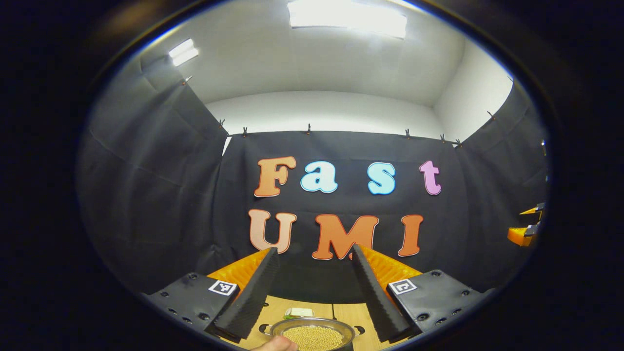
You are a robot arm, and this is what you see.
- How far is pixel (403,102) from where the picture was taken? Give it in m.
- Its depth is about 2.114m.
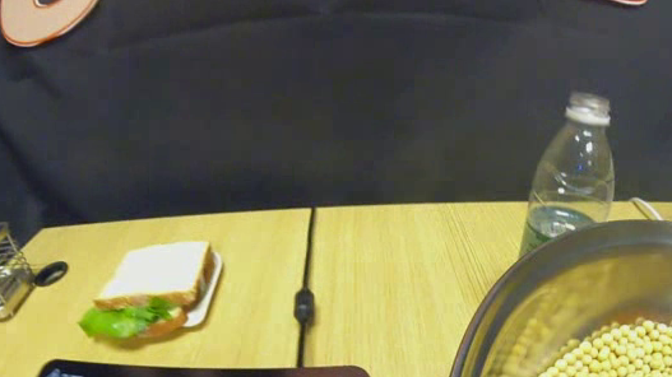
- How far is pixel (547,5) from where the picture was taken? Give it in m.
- Its depth is about 0.412m.
